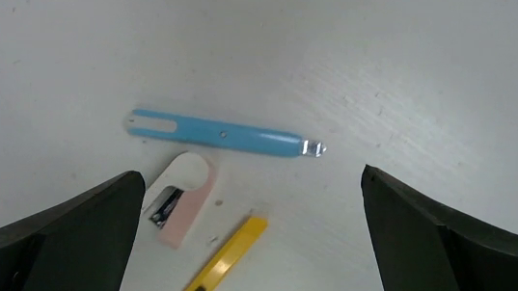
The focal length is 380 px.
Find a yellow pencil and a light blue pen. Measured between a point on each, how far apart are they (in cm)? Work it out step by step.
Yellow pencil: at (223, 265), depth ≈ 27.0 cm
Light blue pen: at (215, 132), depth ≈ 27.2 cm
Offset across the image ≈ 9.4 cm
Depth offset = 27.2 - 27.0 = 0.2 cm
Straight-line distance = √(offset across the image² + depth offset²) = √(9.4² + 0.2²) = 9.4 cm
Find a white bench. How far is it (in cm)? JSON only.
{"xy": [418, 10], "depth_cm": 29.4}
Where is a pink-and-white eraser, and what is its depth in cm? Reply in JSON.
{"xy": [186, 200], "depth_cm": 25.6}
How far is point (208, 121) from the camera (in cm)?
27.3
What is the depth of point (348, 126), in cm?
28.7
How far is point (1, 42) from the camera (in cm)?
27.4
